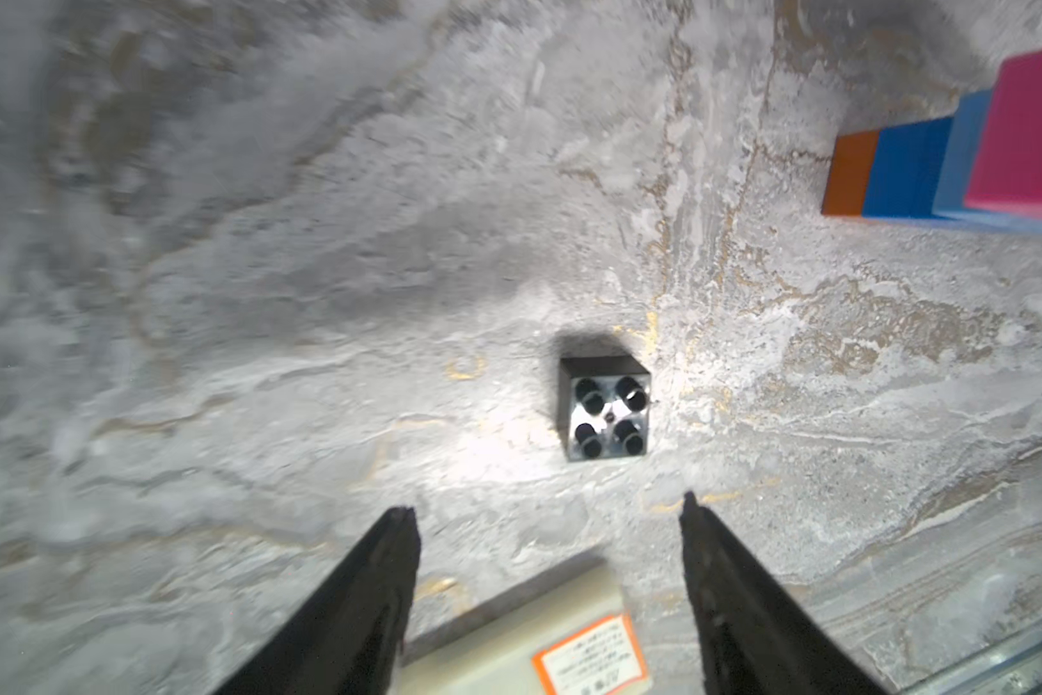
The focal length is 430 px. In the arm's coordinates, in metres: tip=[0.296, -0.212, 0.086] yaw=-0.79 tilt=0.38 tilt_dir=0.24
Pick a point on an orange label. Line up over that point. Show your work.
Orange label: at (596, 661)
Spot straight below the gripper: (513, 399)
Offset right in the picture: about 0.029 m
Offset up in the picture: about -0.101 m
Picture right, in the arm's axes = (cos(yaw), sin(yaw)) = (cos(-0.79), sin(-0.79)) = (0.704, -0.710)
Picture up, in the arm's axes = (-sin(yaw), cos(yaw)) = (0.710, 0.704)
Move = offset right * picture right + offset up * picture up = 0.029 * (0.704, -0.710) + (-0.101) * (0.710, 0.704) = (-0.051, -0.092) m
Goal = tip + move = (0.296, -0.212) + (-0.051, -0.092) = (0.245, -0.304) m
Length of the move = sqrt((-0.051)^2 + (-0.092)^2) = 0.105 m
Lined up before the move (within 0.02 m)? 0.105 >= 0.02, so no
